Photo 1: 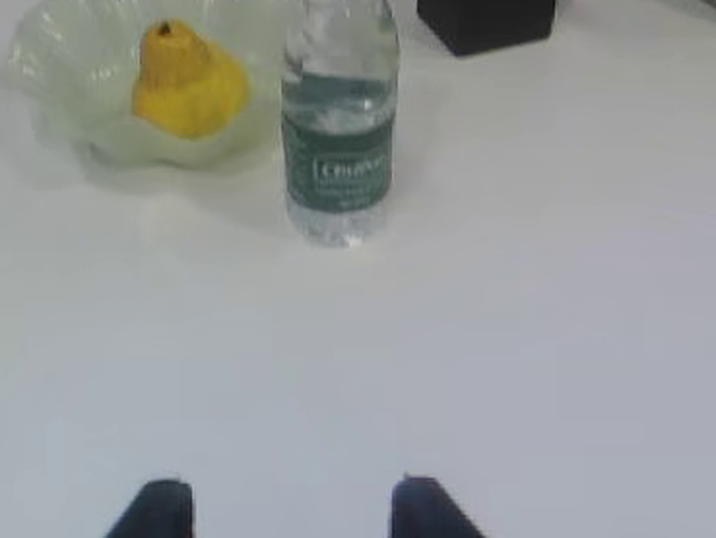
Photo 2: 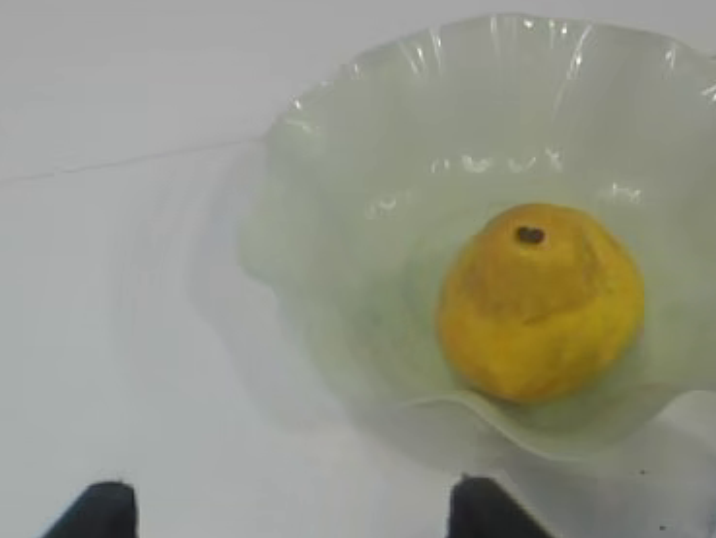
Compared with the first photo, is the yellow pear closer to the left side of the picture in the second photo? no
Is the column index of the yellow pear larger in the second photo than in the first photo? yes
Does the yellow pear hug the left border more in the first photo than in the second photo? yes
